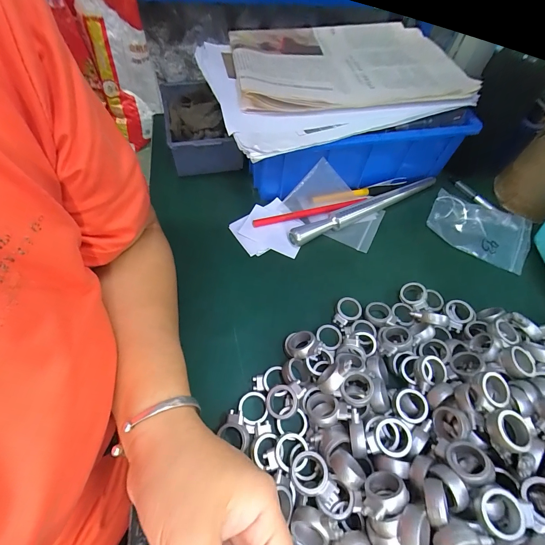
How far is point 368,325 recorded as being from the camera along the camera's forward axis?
0.297 metres

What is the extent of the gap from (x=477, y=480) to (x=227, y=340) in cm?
21.0

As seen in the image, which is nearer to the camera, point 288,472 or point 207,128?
point 288,472

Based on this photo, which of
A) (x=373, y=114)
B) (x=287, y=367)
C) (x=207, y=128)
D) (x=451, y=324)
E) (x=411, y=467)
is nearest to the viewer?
(x=411, y=467)

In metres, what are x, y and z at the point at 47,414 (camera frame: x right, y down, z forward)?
(-0.115, 0.073, 0.152)

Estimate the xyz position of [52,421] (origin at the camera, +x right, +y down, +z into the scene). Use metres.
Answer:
(-0.114, 0.078, 0.154)

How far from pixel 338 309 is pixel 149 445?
8.02 inches

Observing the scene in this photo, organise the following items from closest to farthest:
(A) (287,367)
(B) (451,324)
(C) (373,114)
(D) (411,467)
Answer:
(D) (411,467) < (A) (287,367) < (B) (451,324) < (C) (373,114)

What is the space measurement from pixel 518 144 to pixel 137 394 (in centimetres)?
52.5

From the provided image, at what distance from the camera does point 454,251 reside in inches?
14.32

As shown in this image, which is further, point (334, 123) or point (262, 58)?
point (262, 58)

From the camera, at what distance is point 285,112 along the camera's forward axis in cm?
34.7

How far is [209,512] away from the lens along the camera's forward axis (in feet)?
0.468

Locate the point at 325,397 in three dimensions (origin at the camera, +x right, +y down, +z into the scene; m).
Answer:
(0.044, 0.104, 0.247)

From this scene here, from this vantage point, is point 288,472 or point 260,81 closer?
point 288,472

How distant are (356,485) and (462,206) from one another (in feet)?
1.133

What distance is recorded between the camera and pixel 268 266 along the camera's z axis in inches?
13.45

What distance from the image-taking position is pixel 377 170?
390 mm

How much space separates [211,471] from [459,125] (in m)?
0.433

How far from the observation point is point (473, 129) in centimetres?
36.5

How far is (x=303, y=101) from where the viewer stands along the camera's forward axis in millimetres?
341

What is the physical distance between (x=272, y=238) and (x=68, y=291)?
0.223m

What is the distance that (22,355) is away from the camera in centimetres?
13.9
